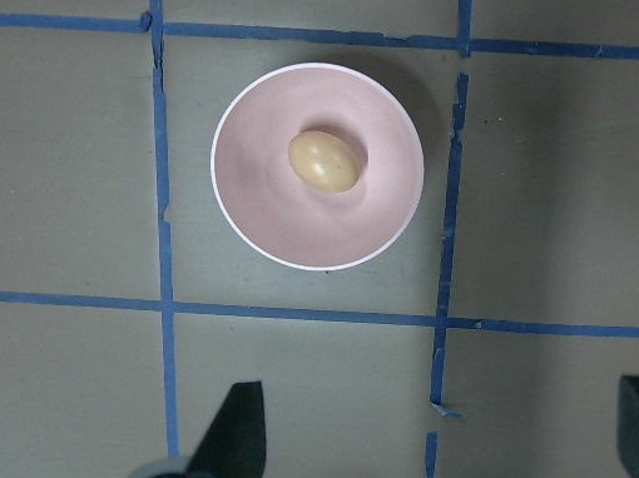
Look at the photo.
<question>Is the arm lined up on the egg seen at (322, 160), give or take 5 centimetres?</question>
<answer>No.</answer>
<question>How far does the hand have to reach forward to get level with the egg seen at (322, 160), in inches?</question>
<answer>About 11.0 inches.</answer>
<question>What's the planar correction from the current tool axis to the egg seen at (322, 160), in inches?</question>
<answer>Left 2.6 inches, up 1.8 inches.</answer>
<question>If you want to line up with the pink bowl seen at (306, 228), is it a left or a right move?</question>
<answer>Left.</answer>
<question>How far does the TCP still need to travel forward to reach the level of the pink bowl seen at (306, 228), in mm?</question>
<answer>About 298 millimetres.</answer>
